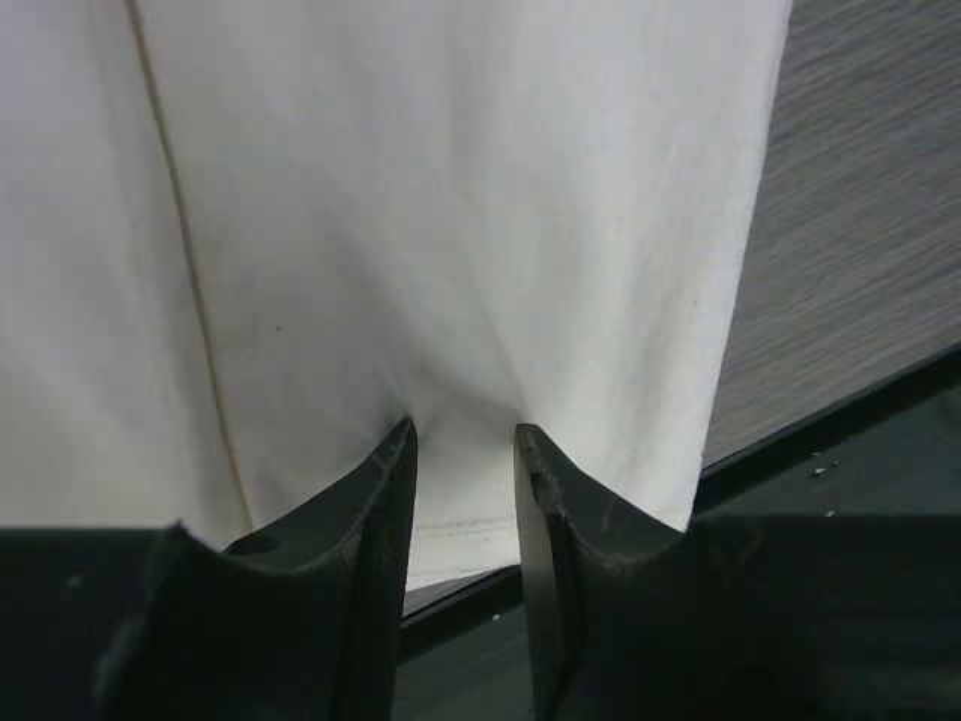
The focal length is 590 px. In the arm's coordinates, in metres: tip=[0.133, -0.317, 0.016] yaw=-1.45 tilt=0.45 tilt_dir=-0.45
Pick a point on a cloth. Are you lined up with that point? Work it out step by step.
Cloth: at (449, 226)
Spot straight below the gripper: (463, 423)
Error right in the picture ≈ -0.003 m
Error up in the picture ≈ 0.053 m
Picture right, in the arm's axes = (cos(yaw), sin(yaw)) = (cos(-1.45), sin(-1.45)) = (0.121, -0.993)
Picture up, in the arm's axes = (-sin(yaw), cos(yaw)) = (0.993, 0.121)
Move = error right · picture right + error up · picture up = -0.003 · (0.121, -0.993) + 0.053 · (0.993, 0.121) = (0.052, 0.009) m
Target = tip + move = (0.133, -0.317) + (0.052, 0.009) = (0.185, -0.308) m
Length of the move = √(0.052² + 0.009²) = 0.053 m
Lined up (within 0.02 m)? 0.053 ≥ 0.02, so no
